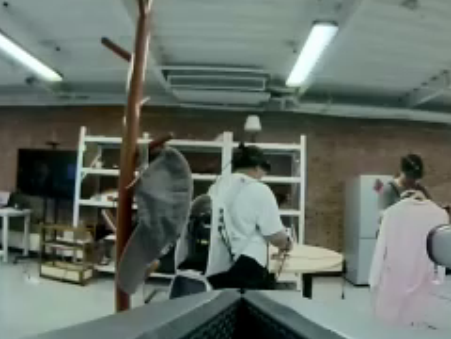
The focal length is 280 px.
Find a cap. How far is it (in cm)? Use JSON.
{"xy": [160, 211], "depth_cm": 47.4}
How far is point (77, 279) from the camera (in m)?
2.921
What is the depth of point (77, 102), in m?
3.924
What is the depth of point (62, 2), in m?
2.165
